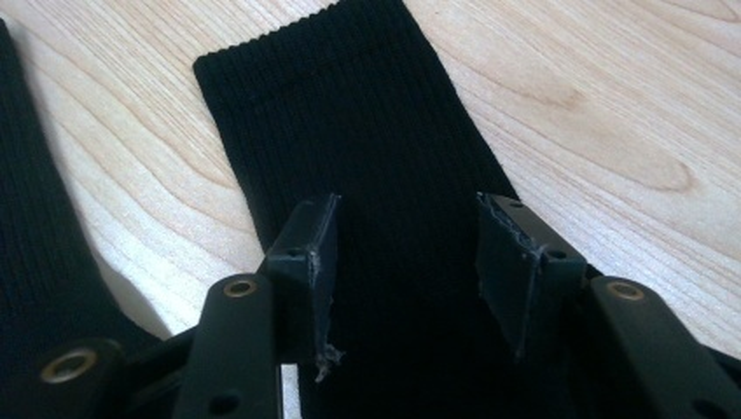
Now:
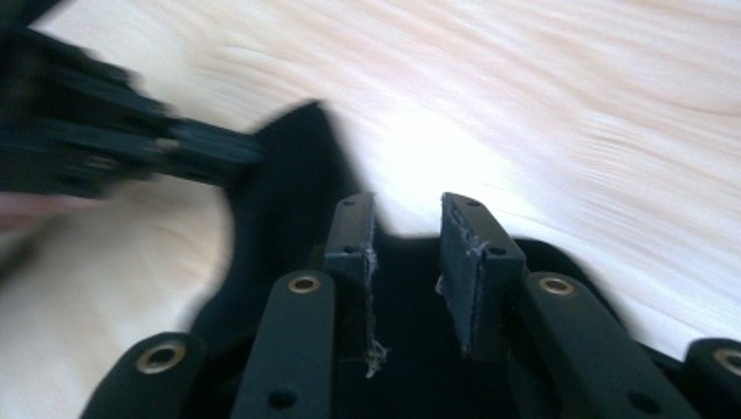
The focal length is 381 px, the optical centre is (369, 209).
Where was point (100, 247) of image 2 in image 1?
out of view
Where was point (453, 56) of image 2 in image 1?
out of view
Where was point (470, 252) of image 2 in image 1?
on the gripper
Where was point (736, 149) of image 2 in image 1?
[543, 154]
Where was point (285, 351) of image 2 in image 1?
on the gripper
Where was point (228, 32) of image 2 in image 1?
out of view
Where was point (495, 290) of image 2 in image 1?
on the gripper
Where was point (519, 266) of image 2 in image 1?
on the gripper
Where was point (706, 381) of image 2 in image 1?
on the gripper
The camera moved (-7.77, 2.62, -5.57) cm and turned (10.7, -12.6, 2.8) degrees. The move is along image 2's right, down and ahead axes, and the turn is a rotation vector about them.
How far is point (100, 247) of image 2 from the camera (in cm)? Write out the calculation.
Same point in image 1: out of view, so can't triangulate
Depth ≈ 21.8 cm
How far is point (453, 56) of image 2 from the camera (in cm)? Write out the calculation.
Same point in image 1: out of view, so can't triangulate
Depth ≈ 21.7 cm
